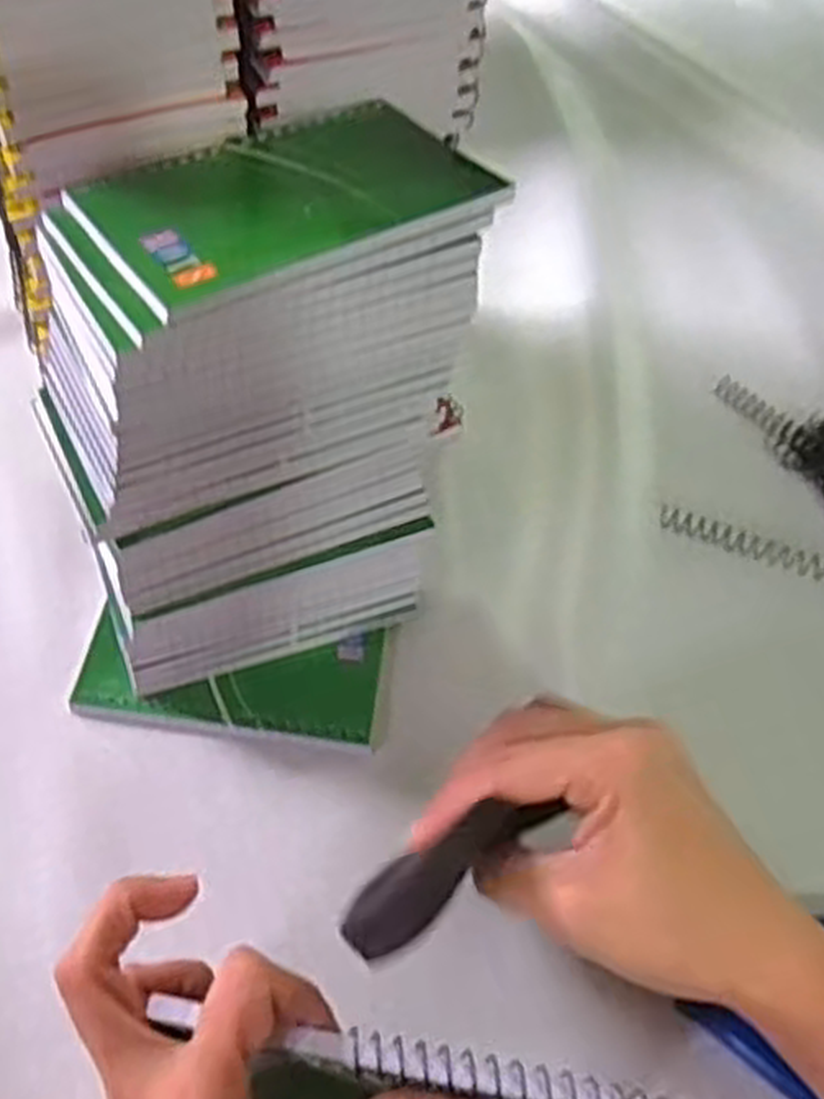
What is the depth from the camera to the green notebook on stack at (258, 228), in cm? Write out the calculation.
Opposite edges: (112, 267), (476, 162)
True span parallel to the image plane ≈ 12.8 cm
Span in pixels = √((476 − 112)² + (267 − 162)²) = 379 px
Focal length ≈ 1050 px
Depth = focal length × true span ÷ span in pixels = 1050 × 12.8 ÷ 379 = 35.5 cm
